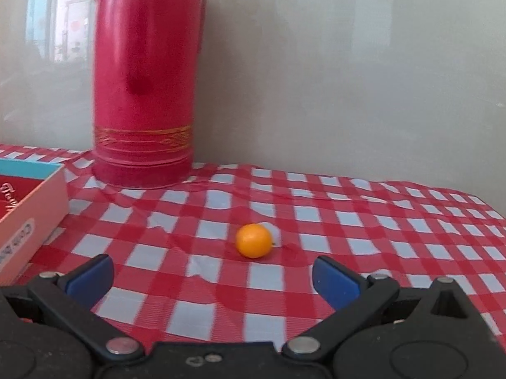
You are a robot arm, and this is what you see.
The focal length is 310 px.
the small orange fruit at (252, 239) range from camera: 26 cm
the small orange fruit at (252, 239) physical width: 3 cm
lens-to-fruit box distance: 20 cm
